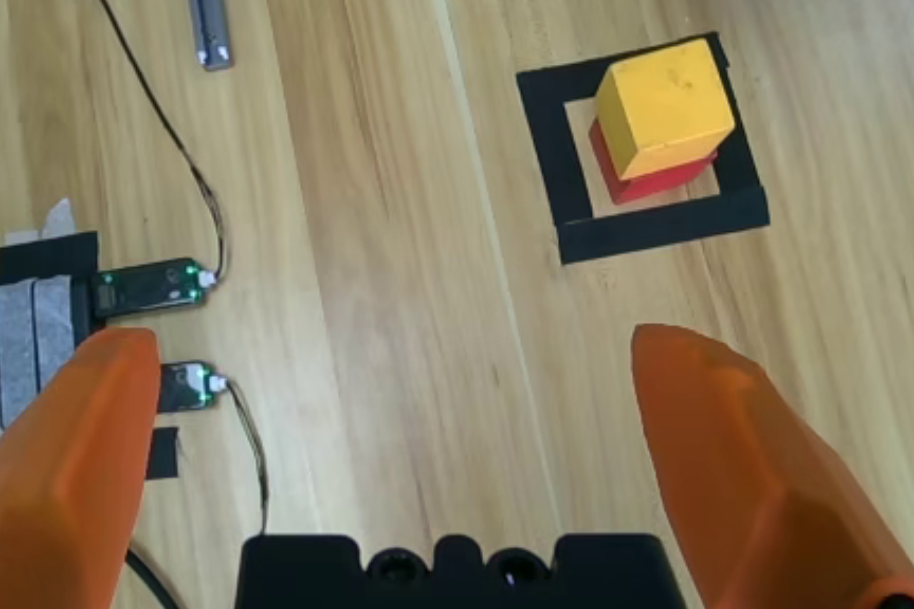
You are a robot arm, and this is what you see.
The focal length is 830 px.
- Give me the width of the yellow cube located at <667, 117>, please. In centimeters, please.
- Maybe 5cm.
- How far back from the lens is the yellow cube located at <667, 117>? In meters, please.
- Around 0.33m.
